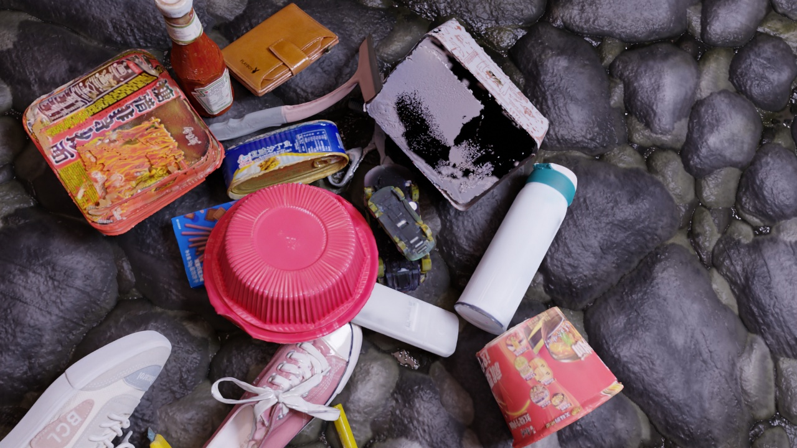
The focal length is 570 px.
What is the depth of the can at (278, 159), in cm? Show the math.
Opposite edges: (223, 174), (342, 141)
Actual size parallel to the image plane ≈ 14.7 cm
Size in the image = √((342 − 223)² + (174 − 141)²) = 123 px
Distance = focal length × actual size ÷ size in the image = 570 × 14.7 ÷ 123 = 68.1 cm
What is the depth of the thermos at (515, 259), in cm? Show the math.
Opposite edges: (565, 167), (475, 326)
Actual size parallel to the image plane ≈ 22.5 cm
Size in the image = √((565 − 475)² + (326 − 167)²) = 183 px
Distance = focal length × actual size ÷ size in the image = 570 × 22.5 ÷ 183 = 70.1 cm
